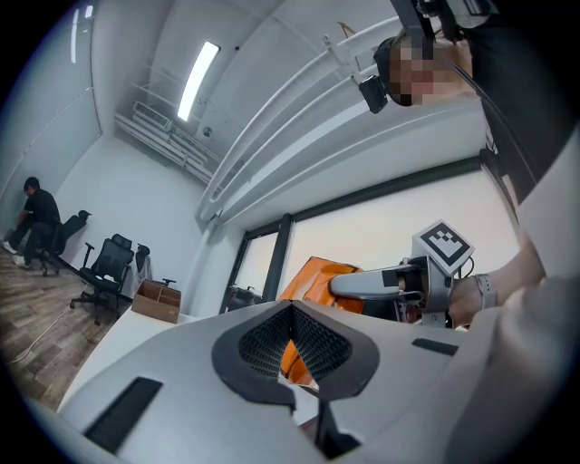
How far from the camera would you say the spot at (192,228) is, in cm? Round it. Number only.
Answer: 244
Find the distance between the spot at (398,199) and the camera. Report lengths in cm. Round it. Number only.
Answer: 75
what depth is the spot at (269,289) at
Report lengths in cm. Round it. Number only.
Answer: 110
